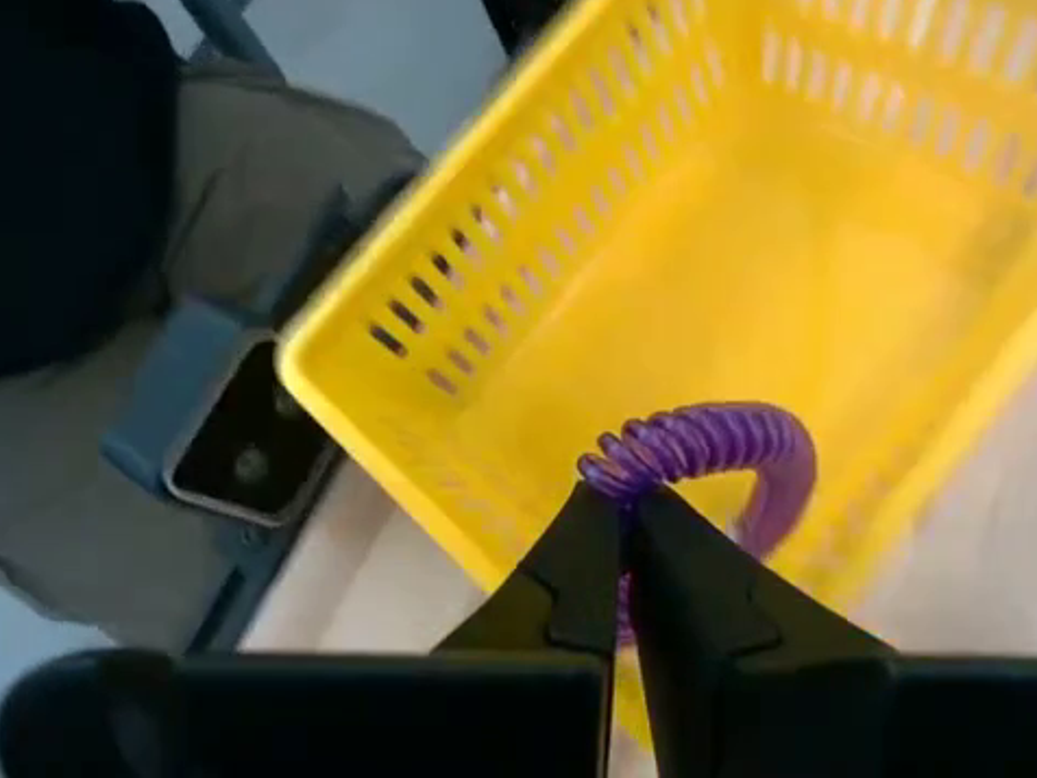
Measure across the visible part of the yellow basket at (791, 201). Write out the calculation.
True span ≈ 11.4 cm
Edge pixels: (553, 33), (994, 413)
Span in the image = √((994 − 553)² + (413 − 33)²) = 582 px
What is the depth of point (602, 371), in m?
0.185
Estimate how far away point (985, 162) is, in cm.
17.1
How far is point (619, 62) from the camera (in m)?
0.168
